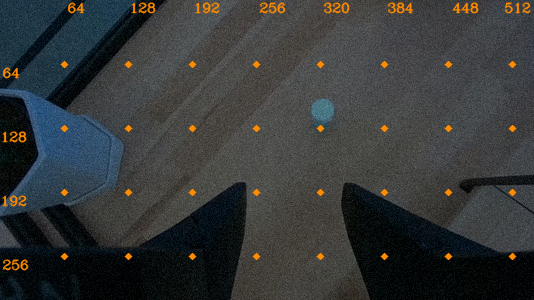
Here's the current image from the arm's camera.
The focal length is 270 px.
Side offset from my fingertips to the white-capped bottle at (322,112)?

Roughly 2.0 inches right.

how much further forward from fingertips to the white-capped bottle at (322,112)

Roughly 8.4 inches.

